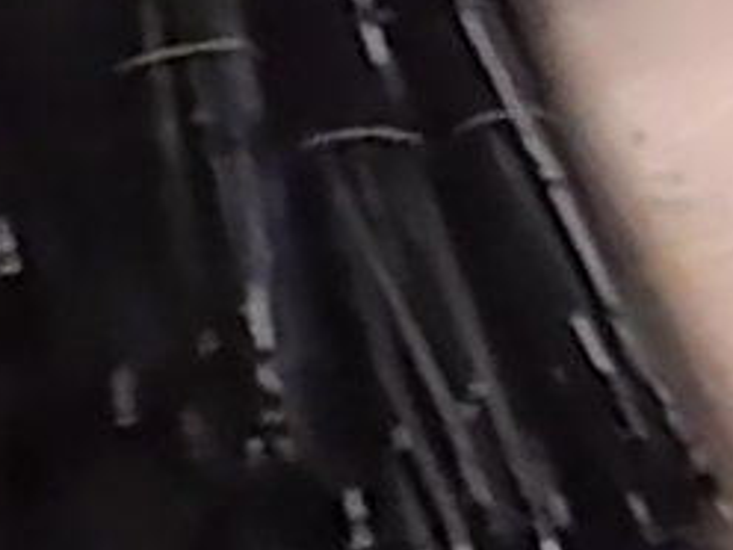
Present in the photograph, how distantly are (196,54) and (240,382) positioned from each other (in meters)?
0.100

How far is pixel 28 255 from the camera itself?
394 mm

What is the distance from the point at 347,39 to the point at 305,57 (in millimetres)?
19

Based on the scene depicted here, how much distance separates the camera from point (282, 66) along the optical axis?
48.7cm

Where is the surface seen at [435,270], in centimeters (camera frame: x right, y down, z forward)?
(1.7, -0.1, 46.2)

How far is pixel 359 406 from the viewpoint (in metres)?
0.425

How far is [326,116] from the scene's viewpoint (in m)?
0.483

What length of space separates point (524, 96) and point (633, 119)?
4.2cm

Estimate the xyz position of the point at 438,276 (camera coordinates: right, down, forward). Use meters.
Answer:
(0.017, 0.000, 0.461)

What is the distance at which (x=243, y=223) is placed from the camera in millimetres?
442

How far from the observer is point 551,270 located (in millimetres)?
497

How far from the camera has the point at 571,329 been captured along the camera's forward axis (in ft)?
1.596

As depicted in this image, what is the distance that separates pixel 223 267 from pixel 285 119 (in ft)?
0.185

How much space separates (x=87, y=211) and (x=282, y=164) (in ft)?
0.190

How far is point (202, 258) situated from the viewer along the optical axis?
0.432 meters

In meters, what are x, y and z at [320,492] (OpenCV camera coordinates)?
(-0.009, 0.045, 0.407)

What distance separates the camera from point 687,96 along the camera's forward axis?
55.9cm
